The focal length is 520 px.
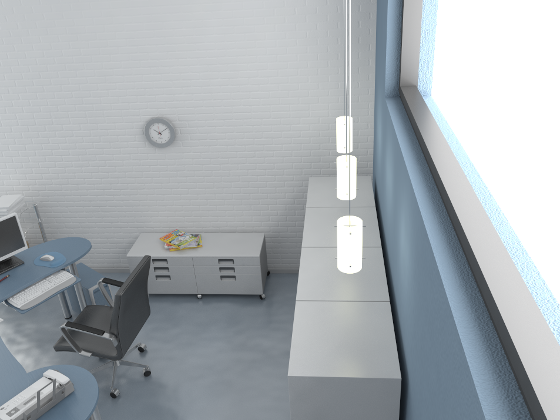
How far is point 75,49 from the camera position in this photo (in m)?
4.40

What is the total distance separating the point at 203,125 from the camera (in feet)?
15.1

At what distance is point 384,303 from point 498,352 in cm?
157

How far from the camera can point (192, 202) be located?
4.98m

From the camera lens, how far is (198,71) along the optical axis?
14.4ft

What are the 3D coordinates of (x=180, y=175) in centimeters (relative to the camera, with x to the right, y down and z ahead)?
(-93, -32, 486)

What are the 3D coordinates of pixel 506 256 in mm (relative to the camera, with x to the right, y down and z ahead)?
(661, 137, 1522)

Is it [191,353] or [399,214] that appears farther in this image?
[191,353]

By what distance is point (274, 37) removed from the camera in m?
4.21

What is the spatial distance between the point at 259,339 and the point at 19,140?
2.88 meters

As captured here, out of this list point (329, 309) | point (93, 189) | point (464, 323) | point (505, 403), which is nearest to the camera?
point (505, 403)

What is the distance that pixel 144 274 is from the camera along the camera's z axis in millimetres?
3808

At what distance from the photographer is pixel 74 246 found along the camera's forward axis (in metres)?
4.42

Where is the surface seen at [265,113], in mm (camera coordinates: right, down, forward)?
(-122, -839, 4503)

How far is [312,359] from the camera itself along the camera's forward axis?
2.52m

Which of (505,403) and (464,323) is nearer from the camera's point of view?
(505,403)

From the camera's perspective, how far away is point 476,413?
1212mm

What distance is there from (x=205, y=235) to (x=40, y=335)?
66.4 inches

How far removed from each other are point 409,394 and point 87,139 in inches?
145

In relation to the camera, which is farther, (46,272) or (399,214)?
(46,272)

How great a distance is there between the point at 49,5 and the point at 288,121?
217 cm

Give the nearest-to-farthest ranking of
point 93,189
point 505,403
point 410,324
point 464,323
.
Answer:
point 505,403 → point 464,323 → point 410,324 → point 93,189

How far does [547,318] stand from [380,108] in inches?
102
